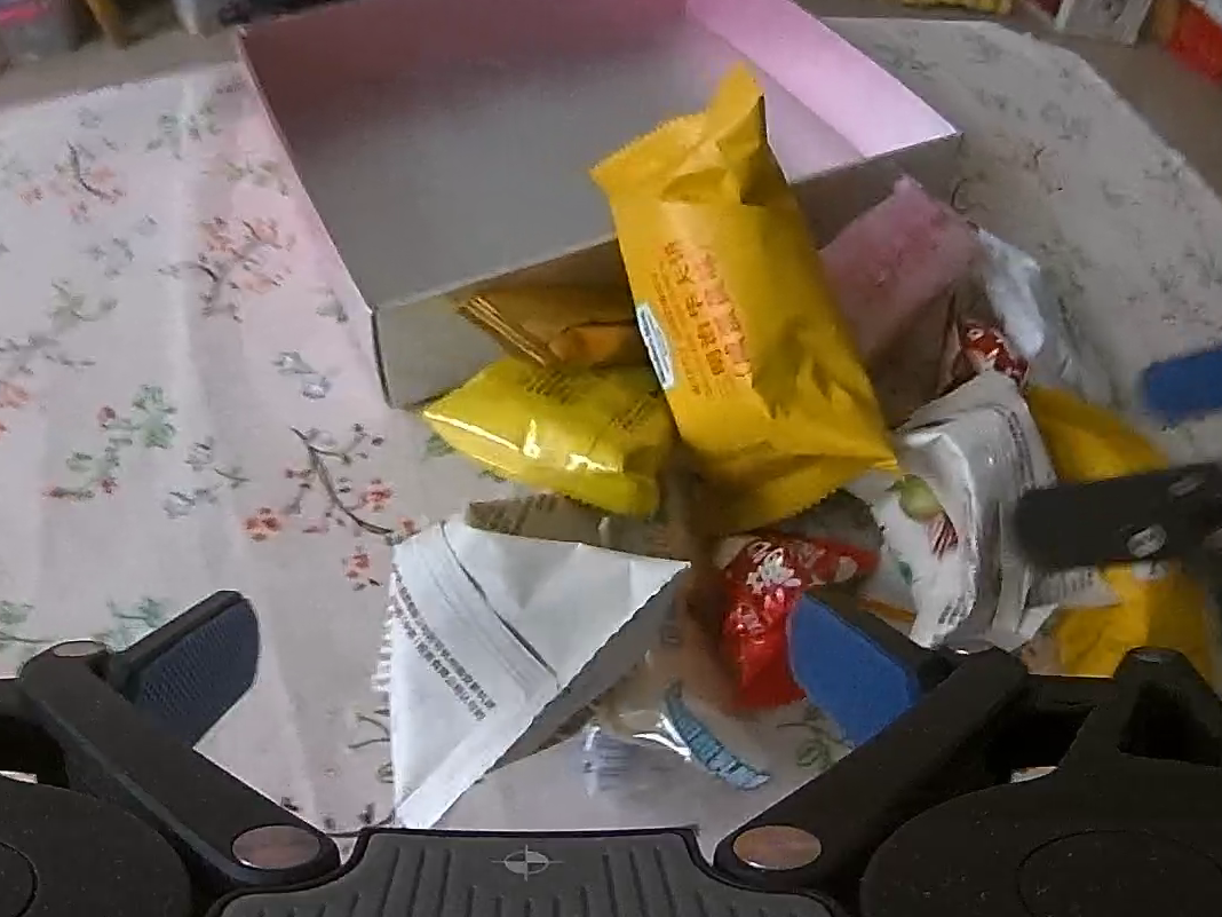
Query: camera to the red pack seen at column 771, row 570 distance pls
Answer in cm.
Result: 20 cm.
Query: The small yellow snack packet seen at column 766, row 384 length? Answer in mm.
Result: 110 mm.
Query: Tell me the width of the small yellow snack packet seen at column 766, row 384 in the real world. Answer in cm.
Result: 5 cm.
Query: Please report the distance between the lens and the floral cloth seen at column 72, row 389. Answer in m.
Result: 0.27 m.
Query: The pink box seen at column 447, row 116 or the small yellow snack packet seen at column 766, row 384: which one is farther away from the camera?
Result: The pink box.
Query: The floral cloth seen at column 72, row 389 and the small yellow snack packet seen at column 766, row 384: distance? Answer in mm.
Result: 229 mm.
